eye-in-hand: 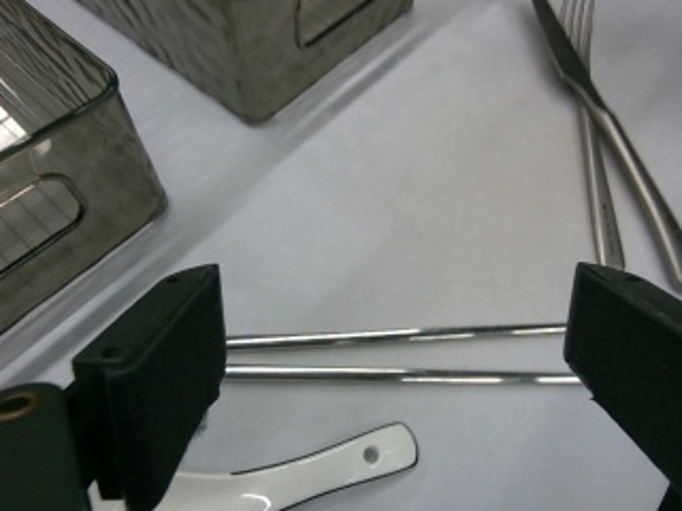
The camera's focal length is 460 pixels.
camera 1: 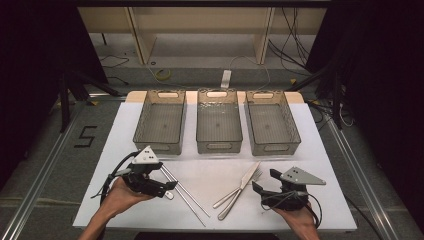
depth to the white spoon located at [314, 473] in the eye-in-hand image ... 17.7cm.
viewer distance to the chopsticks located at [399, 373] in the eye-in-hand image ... 19.5cm.
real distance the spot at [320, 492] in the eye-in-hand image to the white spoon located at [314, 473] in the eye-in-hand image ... 0.7cm.
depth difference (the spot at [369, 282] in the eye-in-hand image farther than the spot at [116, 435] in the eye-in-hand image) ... 15.0cm.
